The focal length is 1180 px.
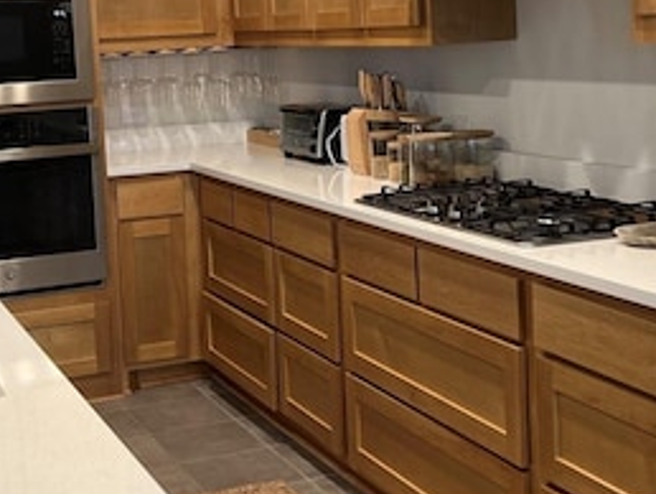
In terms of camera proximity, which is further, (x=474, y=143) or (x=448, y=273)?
(x=474, y=143)

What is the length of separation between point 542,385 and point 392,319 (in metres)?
0.66

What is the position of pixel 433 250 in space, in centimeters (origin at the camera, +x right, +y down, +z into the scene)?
(25, 1, 290)

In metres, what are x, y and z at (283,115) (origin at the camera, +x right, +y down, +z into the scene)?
(-0.17, -0.51, 4.54)

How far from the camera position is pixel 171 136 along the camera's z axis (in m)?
5.12

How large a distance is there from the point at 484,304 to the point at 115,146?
269 centimetres

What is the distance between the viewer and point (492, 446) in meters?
2.78

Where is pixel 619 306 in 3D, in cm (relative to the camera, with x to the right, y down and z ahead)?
(55, 11, 229)

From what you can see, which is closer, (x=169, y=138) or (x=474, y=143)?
(x=474, y=143)

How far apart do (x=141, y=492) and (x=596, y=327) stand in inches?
52.0

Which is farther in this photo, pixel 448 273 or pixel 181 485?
pixel 181 485

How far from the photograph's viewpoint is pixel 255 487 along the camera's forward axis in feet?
12.0

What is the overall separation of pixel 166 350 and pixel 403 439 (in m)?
1.69

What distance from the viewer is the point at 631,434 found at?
2.32m

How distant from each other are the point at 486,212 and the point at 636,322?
2.55 feet

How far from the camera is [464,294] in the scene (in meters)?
2.79

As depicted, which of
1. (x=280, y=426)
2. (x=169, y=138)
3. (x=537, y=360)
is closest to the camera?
(x=537, y=360)

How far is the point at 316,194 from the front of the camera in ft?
11.7

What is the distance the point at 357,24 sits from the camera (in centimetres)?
384

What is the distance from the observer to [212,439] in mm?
4139

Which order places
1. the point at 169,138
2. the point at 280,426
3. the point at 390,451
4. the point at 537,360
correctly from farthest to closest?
the point at 169,138, the point at 280,426, the point at 390,451, the point at 537,360

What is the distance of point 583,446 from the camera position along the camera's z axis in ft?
8.12

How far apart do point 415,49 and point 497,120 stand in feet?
1.96
